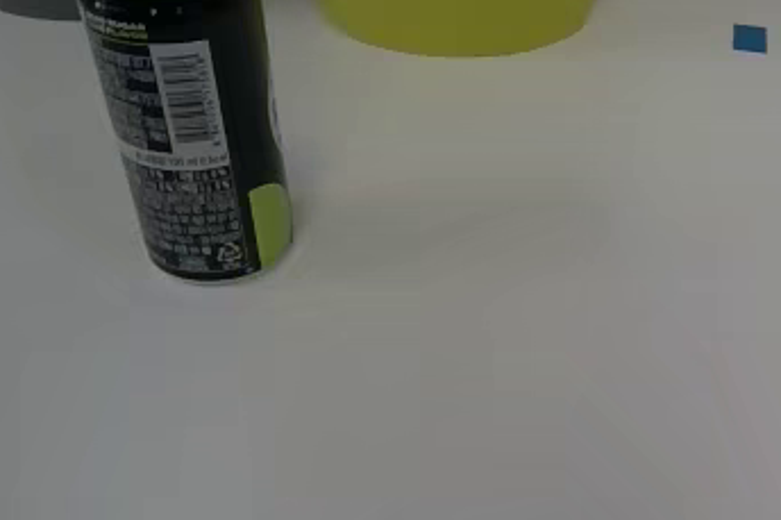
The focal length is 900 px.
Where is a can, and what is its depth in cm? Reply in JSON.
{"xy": [178, 46], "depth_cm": 25.1}
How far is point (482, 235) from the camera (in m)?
0.34
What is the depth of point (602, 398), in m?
0.28
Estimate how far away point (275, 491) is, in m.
0.24
